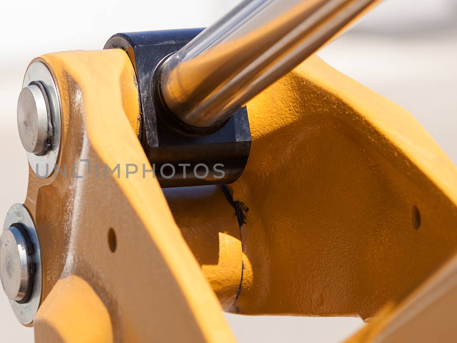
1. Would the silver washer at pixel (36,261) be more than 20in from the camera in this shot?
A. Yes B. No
A. Yes
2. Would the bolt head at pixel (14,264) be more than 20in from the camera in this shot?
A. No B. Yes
B. Yes
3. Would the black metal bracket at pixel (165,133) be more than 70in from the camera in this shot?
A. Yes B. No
B. No
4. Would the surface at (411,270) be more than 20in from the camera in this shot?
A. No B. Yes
B. Yes
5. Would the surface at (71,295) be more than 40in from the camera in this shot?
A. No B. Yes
A. No
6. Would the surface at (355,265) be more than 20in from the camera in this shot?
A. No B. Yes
B. Yes
